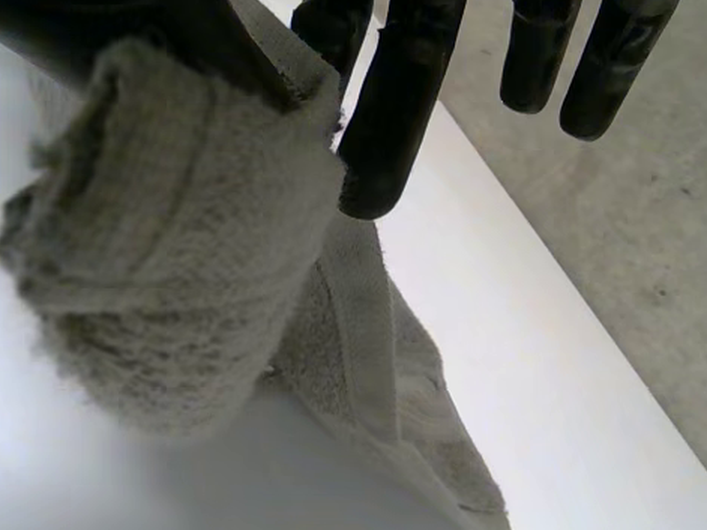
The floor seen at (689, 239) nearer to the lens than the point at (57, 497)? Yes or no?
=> No
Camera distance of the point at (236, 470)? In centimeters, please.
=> Around 27.1 centimeters
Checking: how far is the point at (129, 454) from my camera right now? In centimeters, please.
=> Around 24.7 centimeters
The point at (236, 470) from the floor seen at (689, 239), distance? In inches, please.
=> Around 23.3 inches
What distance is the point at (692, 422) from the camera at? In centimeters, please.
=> Around 64.2 centimeters
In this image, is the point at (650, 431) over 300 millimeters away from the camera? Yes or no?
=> Yes
